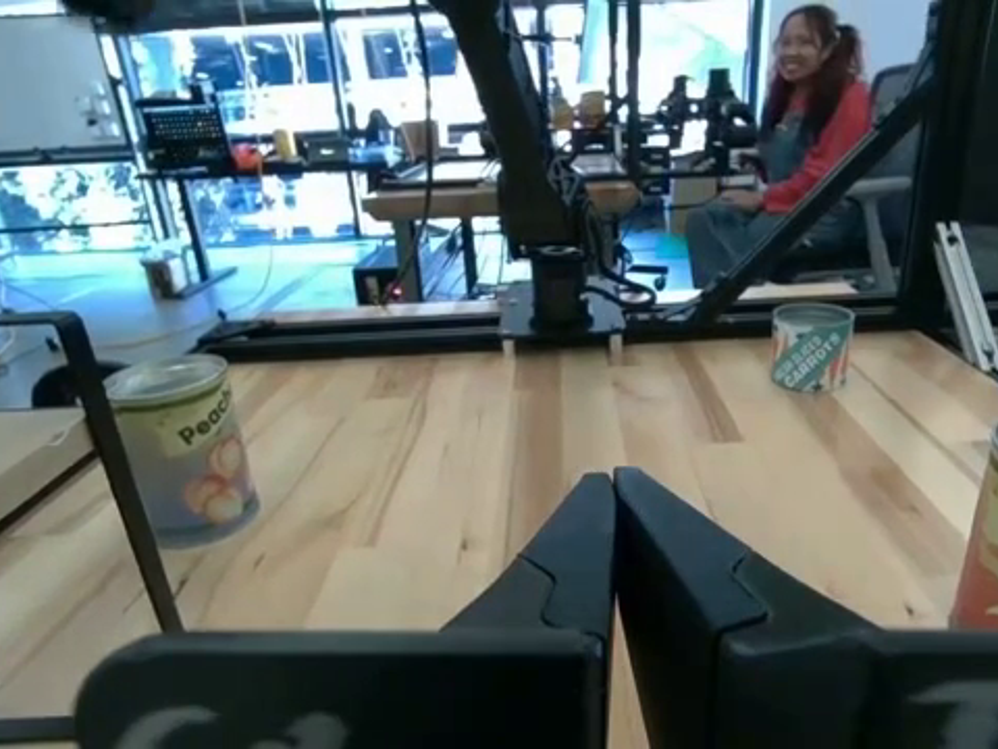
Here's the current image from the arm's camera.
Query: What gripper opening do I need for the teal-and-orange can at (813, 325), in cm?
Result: 5.8 centimeters
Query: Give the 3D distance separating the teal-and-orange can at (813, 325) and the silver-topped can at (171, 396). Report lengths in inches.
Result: 18.8 inches
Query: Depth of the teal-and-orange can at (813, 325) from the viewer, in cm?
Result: 56.4 centimeters
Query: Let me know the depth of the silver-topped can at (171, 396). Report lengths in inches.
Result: 14.5 inches
